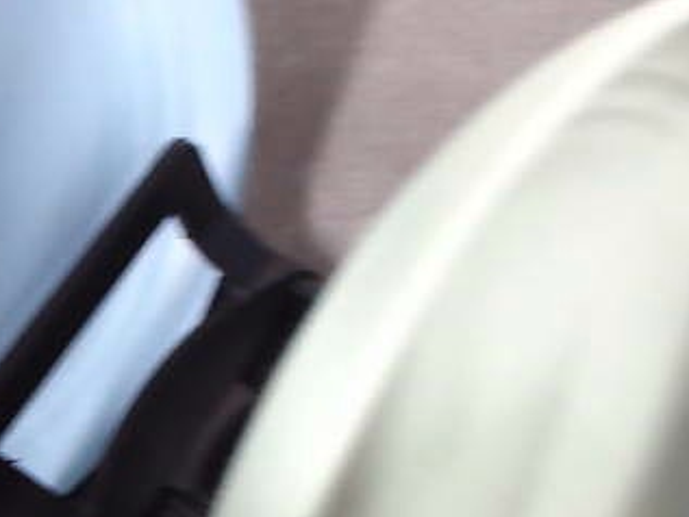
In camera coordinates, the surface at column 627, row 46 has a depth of 11.6 cm.
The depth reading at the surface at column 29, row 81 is 24.2 cm.
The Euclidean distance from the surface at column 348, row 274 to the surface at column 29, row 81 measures 16.5 cm.
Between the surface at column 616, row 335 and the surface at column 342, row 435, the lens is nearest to the surface at column 342, row 435.
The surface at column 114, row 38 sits 25.1 cm from the camera.
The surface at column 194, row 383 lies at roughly 27.5 cm from the camera.
